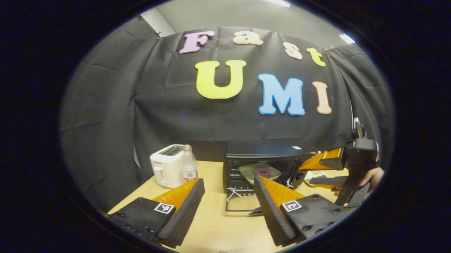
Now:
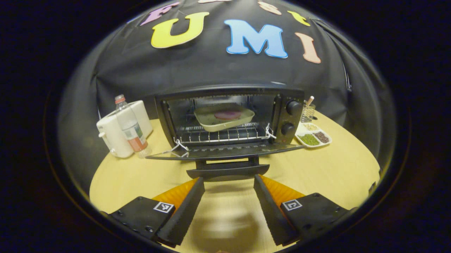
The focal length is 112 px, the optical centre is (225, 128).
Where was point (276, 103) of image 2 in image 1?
[294, 163]
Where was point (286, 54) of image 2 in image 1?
[303, 110]
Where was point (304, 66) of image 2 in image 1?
[317, 118]
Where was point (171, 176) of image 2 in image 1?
[221, 206]
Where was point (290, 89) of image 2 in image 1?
[305, 154]
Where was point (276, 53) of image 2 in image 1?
[296, 111]
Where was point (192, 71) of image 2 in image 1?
[232, 126]
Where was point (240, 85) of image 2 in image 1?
[277, 155]
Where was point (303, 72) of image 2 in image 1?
[315, 125]
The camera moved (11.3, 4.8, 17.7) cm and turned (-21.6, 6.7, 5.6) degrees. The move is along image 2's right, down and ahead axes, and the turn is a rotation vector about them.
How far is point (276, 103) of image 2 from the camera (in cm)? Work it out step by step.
Same point in image 1: (294, 163)
Lens distortion: too large to triangulate
Depth by eye ≈ 24.3 cm
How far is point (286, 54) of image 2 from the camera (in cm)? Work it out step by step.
Same point in image 1: (303, 110)
Lens distortion: too large to triangulate
Depth by eye ≈ 44.2 cm
